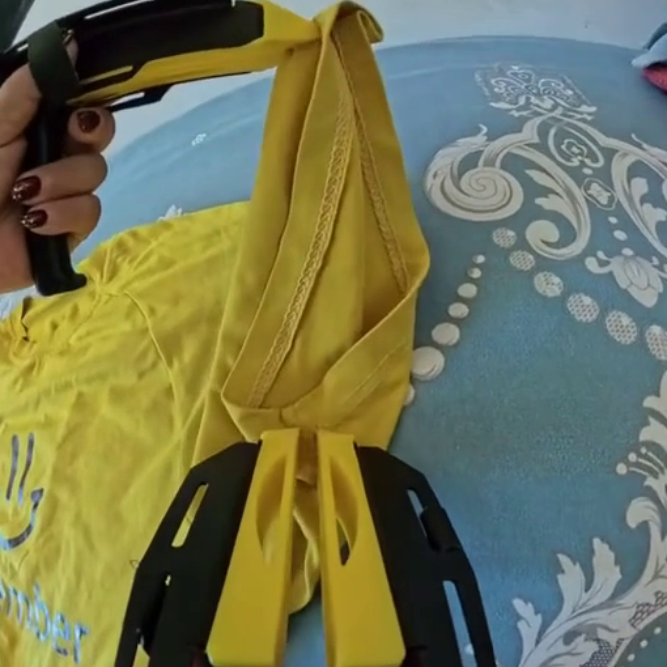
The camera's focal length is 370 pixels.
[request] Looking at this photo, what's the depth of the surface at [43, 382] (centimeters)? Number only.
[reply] 30.6
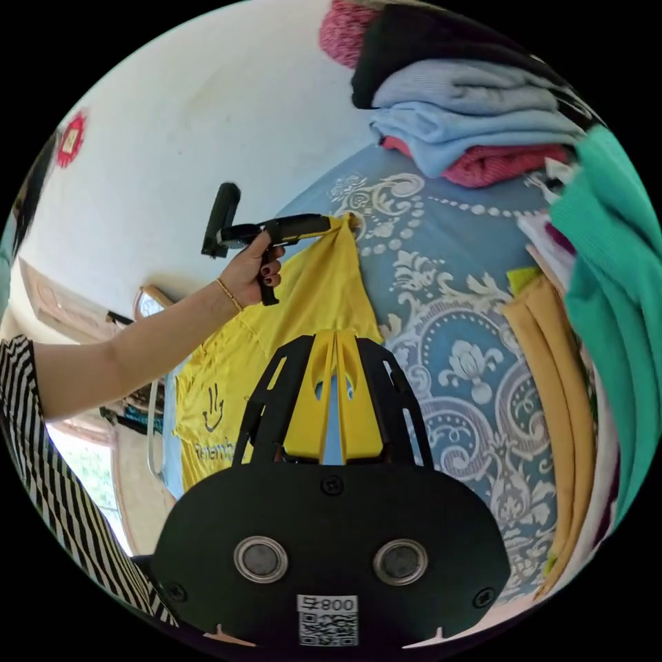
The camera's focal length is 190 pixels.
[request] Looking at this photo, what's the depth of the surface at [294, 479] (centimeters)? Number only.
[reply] 4.5
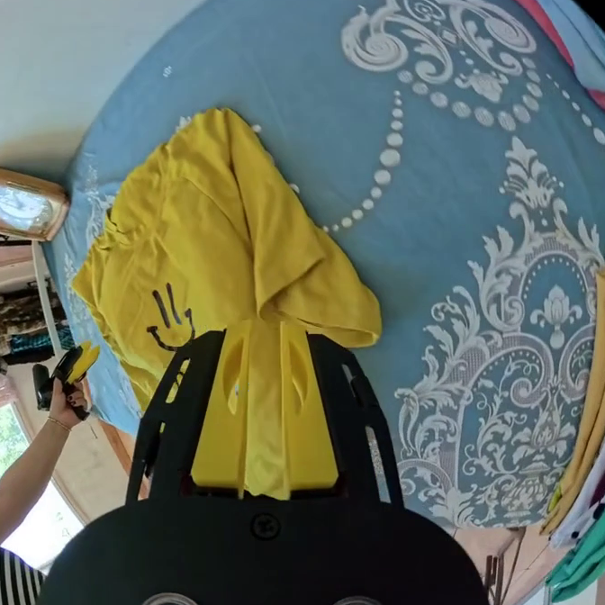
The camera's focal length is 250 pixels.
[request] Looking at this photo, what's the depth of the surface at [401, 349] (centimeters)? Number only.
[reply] 25.2
